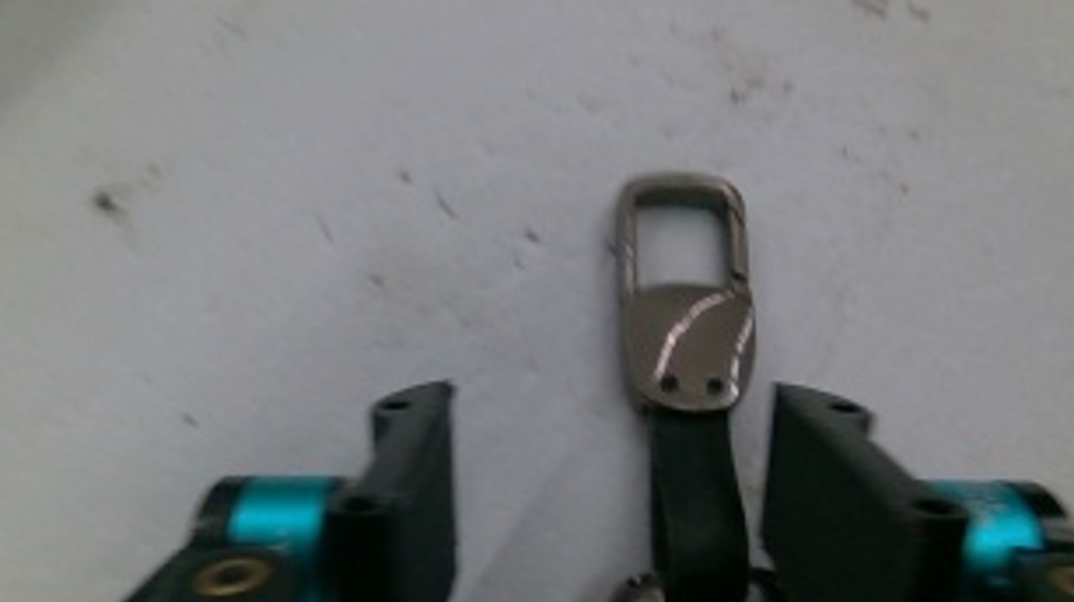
Width of the shiny metal carabiner clip located at (683, 320) please. (Unit: mm) 20
